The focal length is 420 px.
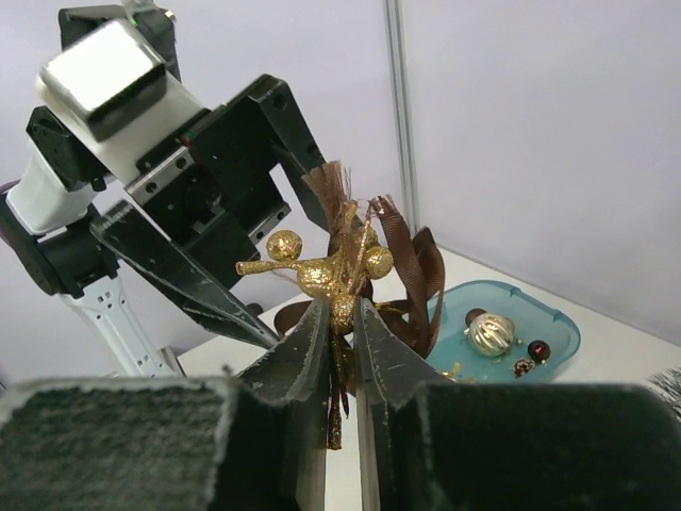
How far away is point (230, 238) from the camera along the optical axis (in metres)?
0.258

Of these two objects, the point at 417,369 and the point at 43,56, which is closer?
the point at 417,369

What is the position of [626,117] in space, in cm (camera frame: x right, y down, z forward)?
(44.7, -22.3, 65.4)

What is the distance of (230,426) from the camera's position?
3.2cm

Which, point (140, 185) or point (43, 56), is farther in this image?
point (43, 56)

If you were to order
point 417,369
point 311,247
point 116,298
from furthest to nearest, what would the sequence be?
1. point 311,247
2. point 116,298
3. point 417,369

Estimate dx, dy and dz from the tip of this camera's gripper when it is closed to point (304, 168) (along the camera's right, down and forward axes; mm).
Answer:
(-22, -67, 86)

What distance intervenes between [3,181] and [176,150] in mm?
672

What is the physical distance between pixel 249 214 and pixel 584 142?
2.241ft

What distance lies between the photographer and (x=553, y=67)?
715 mm

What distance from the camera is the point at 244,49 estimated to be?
2.693 ft

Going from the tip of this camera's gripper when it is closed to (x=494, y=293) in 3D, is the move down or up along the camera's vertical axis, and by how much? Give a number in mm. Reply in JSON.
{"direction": "down", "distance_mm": 52}

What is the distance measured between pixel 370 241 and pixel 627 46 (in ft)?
2.255

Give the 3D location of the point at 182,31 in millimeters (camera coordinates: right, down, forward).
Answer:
(-297, -413, 750)

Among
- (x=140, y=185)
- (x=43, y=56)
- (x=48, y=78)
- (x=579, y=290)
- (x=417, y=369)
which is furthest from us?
(x=579, y=290)

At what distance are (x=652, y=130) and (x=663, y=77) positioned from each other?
7.6 cm

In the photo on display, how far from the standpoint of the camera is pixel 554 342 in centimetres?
70.7

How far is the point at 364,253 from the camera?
0.511ft

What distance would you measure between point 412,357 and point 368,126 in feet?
3.337

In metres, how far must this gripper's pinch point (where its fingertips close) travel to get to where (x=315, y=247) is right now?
0.936

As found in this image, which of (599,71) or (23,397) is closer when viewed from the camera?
(23,397)

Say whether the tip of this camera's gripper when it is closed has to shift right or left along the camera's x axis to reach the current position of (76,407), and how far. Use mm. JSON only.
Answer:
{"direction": "left", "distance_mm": 20}

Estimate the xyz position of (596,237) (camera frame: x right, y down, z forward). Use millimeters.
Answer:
(473, -38, 777)

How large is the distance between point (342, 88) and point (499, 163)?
0.396m

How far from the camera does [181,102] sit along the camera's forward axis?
8.45 inches

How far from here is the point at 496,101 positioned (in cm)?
83.6

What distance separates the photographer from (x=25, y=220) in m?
0.445
